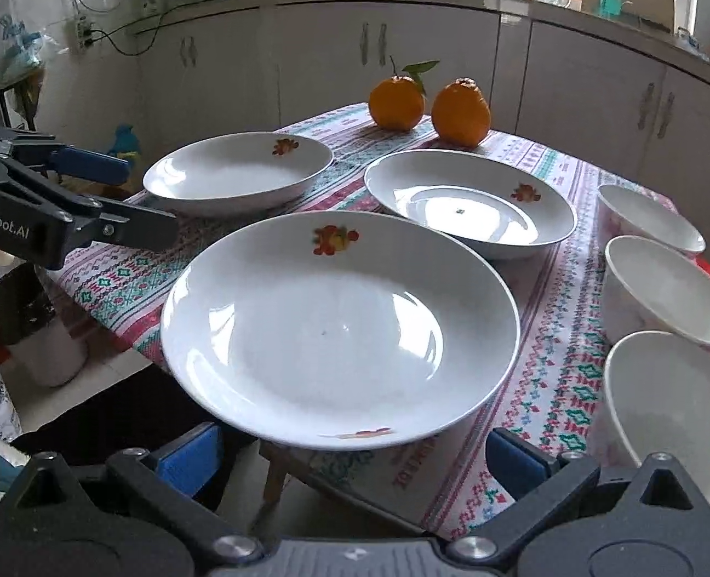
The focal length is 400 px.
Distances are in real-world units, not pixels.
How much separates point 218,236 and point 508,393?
24.2cm

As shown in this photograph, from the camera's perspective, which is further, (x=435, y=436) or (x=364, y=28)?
(x=364, y=28)

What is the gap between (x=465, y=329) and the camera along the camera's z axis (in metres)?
0.214

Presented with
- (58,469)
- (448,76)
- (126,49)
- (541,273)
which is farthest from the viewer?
(126,49)

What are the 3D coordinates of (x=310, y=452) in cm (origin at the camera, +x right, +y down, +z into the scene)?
(-2.0, 7.2, 16.9)

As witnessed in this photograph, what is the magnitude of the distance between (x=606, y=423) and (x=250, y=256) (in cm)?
21.5

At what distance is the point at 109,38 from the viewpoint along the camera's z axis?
1.318 m

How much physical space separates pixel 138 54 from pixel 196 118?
19.00 inches

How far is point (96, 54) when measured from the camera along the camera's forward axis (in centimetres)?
130.6

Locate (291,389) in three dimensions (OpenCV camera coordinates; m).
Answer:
(-0.031, 0.048, 0.191)

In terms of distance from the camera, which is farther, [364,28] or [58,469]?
[364,28]

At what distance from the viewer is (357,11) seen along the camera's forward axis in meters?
1.048

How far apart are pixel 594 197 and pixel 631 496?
0.463 metres

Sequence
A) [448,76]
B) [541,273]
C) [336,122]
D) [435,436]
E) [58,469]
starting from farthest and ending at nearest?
[448,76] → [336,122] → [541,273] → [435,436] → [58,469]

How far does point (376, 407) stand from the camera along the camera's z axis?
0.182 m

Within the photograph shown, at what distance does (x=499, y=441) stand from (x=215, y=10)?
1.692m

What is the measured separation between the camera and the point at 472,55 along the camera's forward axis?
0.985m

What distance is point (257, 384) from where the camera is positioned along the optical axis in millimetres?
191

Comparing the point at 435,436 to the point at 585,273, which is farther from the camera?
the point at 585,273

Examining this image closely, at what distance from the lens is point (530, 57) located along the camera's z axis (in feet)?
2.976

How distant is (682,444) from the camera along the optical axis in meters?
0.149

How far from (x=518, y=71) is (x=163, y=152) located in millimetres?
1637

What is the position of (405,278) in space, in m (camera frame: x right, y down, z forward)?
(0.032, -0.007, 0.258)
